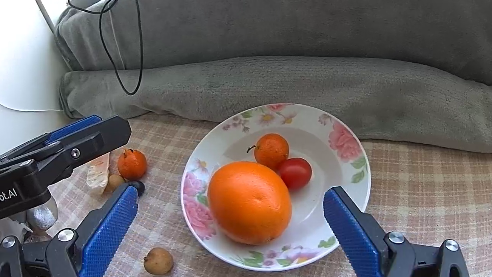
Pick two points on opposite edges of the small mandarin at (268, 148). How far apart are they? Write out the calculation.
Actual size ≈ 3.4 cm
Endpoints: (257, 141), (285, 160)
Size in the image = √((285 - 257)² + (160 - 141)²) = 34 px
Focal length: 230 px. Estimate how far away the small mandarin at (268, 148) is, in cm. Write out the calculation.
Depth = focal length × actual size / size in the image = 230 × 3.4 / 34 = 23.0 cm
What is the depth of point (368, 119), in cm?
22.4
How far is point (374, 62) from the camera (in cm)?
20.5
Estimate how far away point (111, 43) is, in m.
0.34
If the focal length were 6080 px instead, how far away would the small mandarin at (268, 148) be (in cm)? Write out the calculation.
Depth = focal length × actual size / size in the image = 6080 × 3.4 / 34 = 608.0 cm
